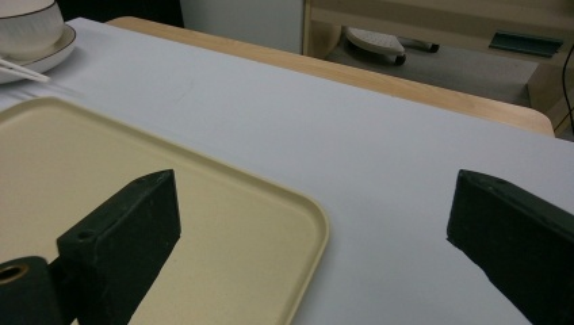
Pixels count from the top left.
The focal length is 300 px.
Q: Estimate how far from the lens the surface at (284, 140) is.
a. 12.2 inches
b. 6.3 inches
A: a. 12.2 inches
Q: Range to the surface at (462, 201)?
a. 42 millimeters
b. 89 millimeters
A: b. 89 millimeters
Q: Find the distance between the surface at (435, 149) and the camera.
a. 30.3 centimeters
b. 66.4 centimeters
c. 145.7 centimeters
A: a. 30.3 centimeters
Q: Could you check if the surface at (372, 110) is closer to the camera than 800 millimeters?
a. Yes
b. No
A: a. Yes
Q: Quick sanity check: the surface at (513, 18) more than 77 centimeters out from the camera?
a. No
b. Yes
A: b. Yes
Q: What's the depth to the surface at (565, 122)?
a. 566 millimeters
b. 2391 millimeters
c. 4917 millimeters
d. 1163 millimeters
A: d. 1163 millimeters
